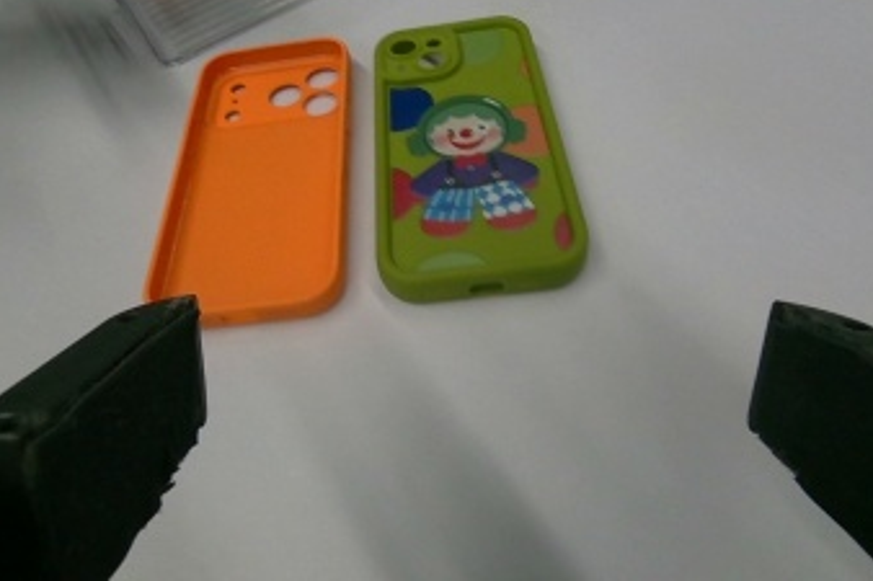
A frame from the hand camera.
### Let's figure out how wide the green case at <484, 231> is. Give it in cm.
Approximately 7.2 cm.

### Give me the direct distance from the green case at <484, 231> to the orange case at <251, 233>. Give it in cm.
Around 9.6 cm, point to point.

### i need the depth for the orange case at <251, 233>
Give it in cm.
About 23.0 cm from the camera.

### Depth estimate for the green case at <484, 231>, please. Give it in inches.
Depth: 8.0 in.

